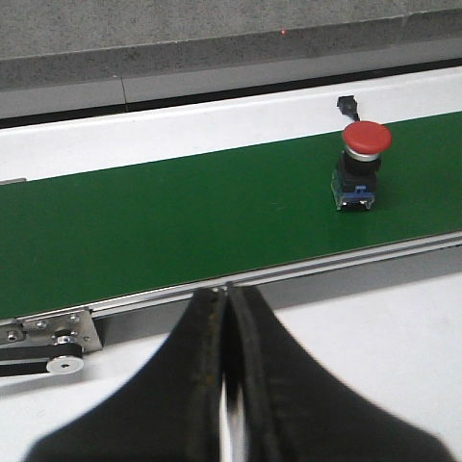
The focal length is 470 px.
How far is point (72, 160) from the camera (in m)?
0.57
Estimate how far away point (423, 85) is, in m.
0.67
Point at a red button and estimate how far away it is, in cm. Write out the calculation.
Pixel: (367, 137)
Opposite edges: (342, 135), (391, 140)
Size in the image = √((391 - 342)² + (140 - 135)²) = 49 px
True size ≈ 3.7 cm
Depth = focal length · true size / size in the image = 470 · 3.7 / 49 = 35.5 cm
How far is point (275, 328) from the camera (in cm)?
9.3
